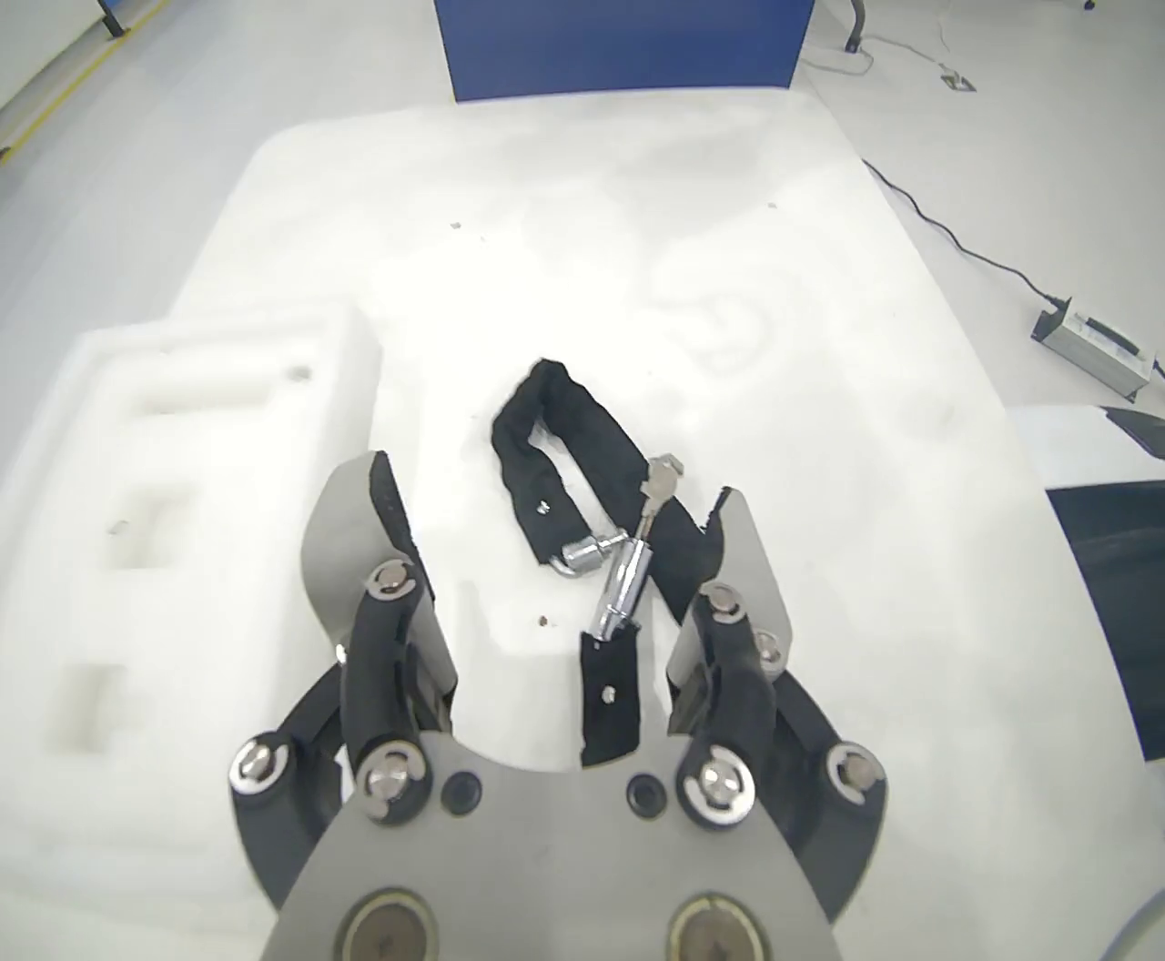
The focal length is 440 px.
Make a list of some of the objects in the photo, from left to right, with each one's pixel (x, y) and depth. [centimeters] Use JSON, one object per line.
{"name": "white foam block", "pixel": [157, 618], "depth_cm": 19.6}
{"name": "blue box", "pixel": [494, 48], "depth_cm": 46.0}
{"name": "silver key", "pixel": [664, 471], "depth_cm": 23.3}

